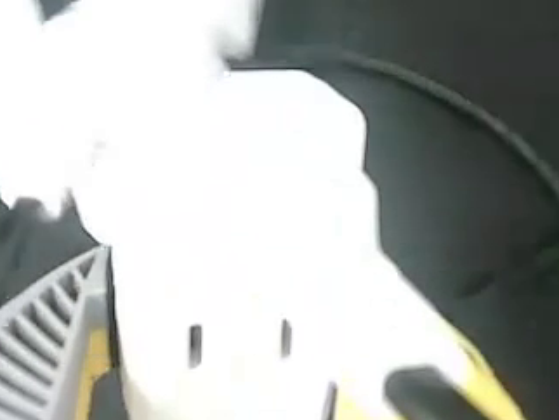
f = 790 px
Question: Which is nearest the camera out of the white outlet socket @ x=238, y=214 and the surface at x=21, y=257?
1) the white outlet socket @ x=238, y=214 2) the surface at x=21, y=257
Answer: 1

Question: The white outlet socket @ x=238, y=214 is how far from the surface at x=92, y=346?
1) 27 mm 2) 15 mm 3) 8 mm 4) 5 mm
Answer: 1

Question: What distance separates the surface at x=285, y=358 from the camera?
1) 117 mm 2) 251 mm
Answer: 1

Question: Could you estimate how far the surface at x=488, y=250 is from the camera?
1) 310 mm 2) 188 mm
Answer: 2

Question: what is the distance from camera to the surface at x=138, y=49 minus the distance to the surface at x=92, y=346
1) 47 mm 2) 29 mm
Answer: 1

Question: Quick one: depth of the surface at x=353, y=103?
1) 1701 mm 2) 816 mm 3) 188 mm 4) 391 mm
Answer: 3

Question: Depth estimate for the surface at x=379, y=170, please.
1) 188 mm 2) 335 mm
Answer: 1

